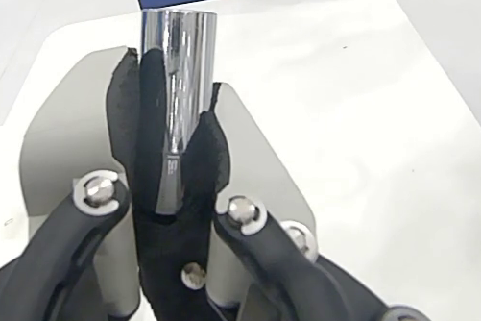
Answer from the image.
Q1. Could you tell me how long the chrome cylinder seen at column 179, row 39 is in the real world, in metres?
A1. Tip to tip, the chrome cylinder seen at column 179, row 39 measures about 0.051 metres.

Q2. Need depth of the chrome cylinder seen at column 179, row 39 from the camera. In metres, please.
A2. Looking through the camera, the chrome cylinder seen at column 179, row 39 is about 0.117 metres away.

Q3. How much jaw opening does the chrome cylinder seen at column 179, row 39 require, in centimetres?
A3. The real-world width of the chrome cylinder seen at column 179, row 39 is close to 1.5 centimetres.

